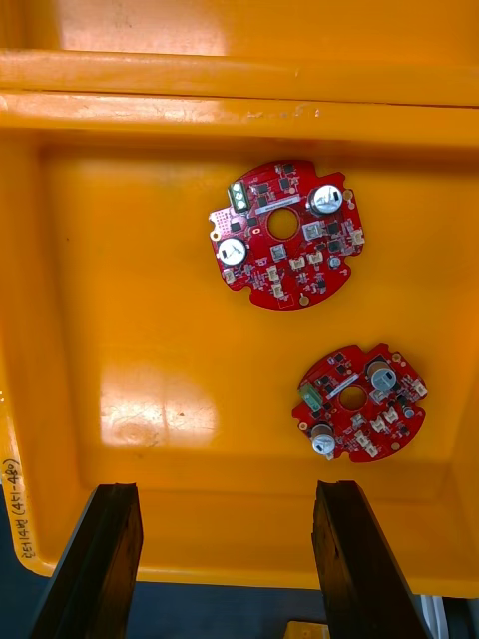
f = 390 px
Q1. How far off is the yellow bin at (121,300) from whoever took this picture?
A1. 26.9 cm

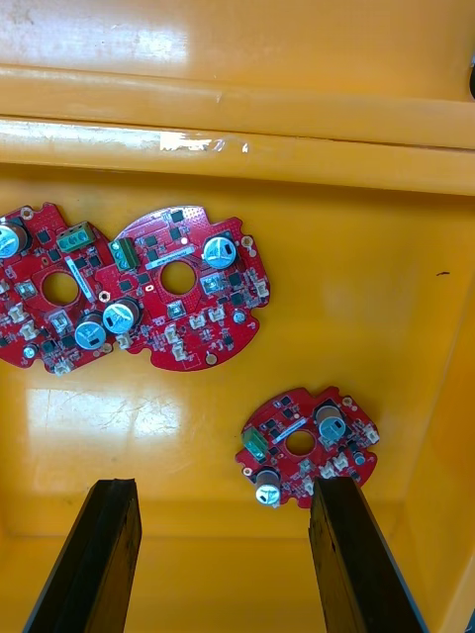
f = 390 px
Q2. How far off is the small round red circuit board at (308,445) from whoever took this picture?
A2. 26.1 cm

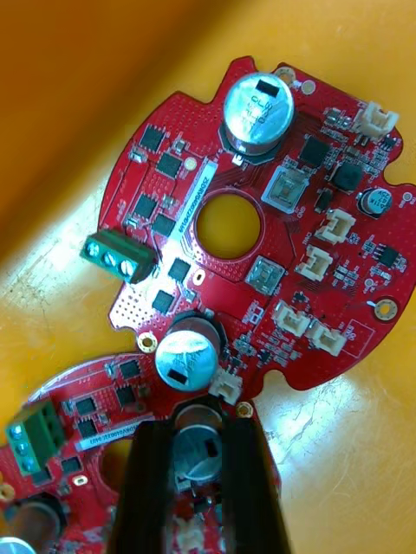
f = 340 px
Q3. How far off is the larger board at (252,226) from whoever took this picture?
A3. 11.3 cm

